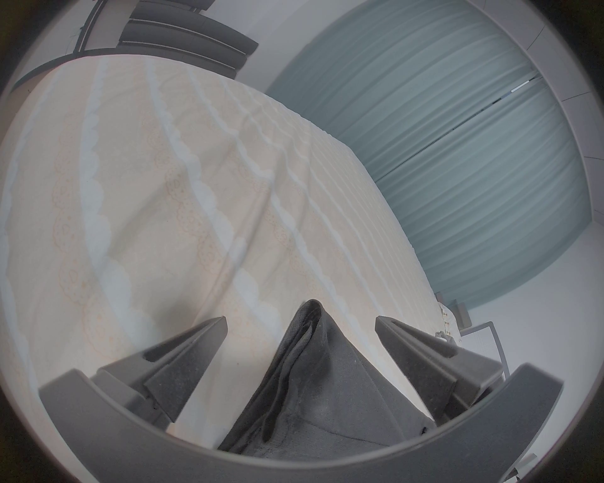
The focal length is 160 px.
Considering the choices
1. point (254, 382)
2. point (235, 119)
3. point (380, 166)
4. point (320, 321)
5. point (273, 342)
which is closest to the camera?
point (254, 382)

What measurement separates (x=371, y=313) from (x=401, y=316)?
0.153 metres

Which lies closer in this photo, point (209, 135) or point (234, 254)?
point (234, 254)

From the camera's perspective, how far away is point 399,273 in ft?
1.401

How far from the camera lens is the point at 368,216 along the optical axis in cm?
43.8

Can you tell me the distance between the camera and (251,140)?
0.202m

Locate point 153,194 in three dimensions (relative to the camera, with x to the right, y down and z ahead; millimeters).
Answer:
(-97, -31, 83)

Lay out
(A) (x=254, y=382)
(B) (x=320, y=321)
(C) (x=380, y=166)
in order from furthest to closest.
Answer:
(C) (x=380, y=166)
(B) (x=320, y=321)
(A) (x=254, y=382)

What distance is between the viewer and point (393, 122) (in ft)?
3.683

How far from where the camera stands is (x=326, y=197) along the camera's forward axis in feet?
0.937

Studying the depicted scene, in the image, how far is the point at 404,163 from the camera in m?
1.196

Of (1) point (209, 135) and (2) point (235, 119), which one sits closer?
(1) point (209, 135)

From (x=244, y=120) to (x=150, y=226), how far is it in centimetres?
23.0

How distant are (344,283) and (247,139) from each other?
0.231 metres

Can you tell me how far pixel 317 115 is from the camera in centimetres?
143.4

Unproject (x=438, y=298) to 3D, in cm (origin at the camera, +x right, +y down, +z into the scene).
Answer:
(142.9, 59.3, 132.7)

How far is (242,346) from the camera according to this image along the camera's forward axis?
3.45 inches

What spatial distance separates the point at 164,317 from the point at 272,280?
3.15 inches

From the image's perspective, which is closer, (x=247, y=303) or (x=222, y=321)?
(x=222, y=321)

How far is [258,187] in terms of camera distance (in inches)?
6.28

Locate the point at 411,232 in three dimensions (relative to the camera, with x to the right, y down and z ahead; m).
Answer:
(1.019, -0.084, 1.340)

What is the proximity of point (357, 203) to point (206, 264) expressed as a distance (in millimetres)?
405

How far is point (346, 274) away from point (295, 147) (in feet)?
0.861
